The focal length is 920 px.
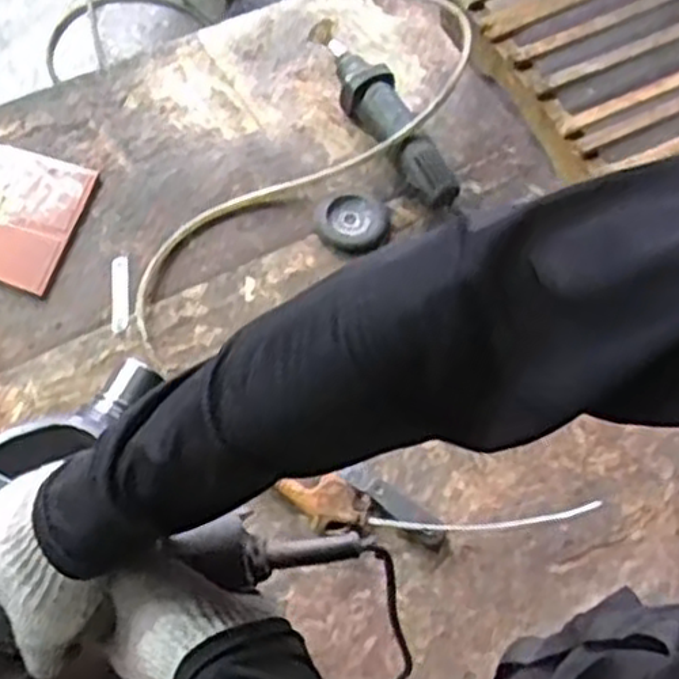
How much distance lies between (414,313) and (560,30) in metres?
1.694

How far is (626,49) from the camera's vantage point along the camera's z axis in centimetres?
182.0

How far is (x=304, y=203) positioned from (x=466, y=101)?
11.11 inches

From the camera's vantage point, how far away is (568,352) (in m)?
0.317

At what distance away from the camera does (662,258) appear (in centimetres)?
28.9

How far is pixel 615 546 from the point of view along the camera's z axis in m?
1.017

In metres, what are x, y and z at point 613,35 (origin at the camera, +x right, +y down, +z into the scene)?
(0.538, -0.603, 1.858)

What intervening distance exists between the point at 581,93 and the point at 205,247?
0.980 metres

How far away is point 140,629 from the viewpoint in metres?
0.455

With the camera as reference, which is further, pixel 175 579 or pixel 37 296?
pixel 37 296

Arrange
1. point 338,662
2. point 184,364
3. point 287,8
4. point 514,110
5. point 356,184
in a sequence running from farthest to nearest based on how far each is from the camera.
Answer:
point 514,110
point 287,8
point 356,184
point 184,364
point 338,662

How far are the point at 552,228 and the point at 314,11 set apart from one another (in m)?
1.107

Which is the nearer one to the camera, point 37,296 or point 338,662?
point 338,662

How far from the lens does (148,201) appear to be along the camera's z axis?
116.9cm

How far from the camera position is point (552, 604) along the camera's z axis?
0.981m

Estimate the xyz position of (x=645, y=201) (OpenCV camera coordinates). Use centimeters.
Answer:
(9.9, -4.5, 30.8)

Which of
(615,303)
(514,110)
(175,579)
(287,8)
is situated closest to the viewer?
(615,303)

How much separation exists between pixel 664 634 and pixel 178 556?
0.966 ft

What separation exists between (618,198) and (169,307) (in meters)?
0.838

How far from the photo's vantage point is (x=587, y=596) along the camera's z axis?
38.82 inches

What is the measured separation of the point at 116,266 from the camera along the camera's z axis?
1.111m

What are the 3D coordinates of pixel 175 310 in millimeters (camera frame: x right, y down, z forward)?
(-198, -36, 1098)
